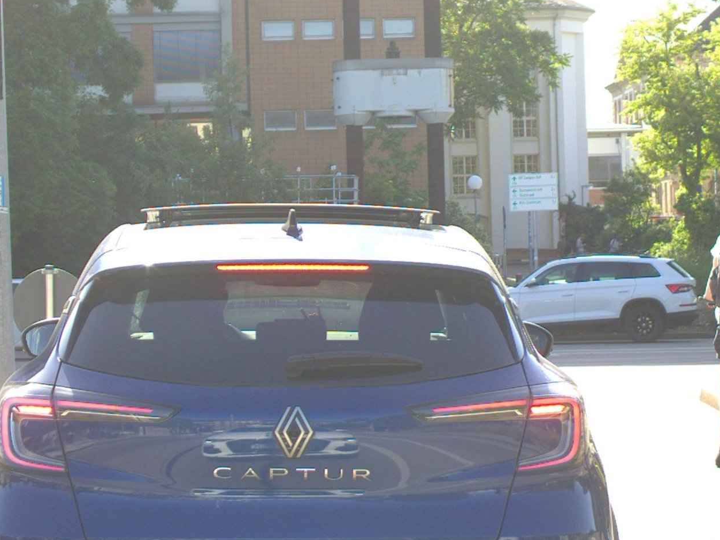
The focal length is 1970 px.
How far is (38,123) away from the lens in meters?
52.3

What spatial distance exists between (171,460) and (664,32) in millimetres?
75431

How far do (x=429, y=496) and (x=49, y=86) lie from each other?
49327 millimetres

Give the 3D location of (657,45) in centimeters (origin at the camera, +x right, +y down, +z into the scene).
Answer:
(1194, -896, 7914)

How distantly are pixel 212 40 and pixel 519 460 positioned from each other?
75520 mm

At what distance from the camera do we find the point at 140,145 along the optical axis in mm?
60540

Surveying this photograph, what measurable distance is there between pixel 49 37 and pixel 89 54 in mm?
1506

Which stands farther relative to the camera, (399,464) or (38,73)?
(38,73)

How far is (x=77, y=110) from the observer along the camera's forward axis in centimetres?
5347

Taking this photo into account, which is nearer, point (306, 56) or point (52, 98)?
point (52, 98)

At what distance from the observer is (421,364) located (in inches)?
198

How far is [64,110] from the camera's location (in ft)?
172

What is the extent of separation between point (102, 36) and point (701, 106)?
2932 cm

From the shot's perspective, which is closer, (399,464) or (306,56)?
(399,464)

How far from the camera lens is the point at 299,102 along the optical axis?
79.4 metres

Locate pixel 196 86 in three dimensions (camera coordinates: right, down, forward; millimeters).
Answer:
(-6582, -7379, 79635)

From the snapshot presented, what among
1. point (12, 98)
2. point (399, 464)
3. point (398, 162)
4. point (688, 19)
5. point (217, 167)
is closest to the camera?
point (399, 464)

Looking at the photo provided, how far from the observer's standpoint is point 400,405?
490 cm

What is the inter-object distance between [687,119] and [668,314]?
41.5 metres

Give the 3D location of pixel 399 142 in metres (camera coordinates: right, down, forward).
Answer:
(1.36, -4.31, 67.04)

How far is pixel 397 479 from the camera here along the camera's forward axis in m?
4.91

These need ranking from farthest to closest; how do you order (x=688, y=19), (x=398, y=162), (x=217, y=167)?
(x=688, y=19)
(x=398, y=162)
(x=217, y=167)

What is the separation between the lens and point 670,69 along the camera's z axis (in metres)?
78.6
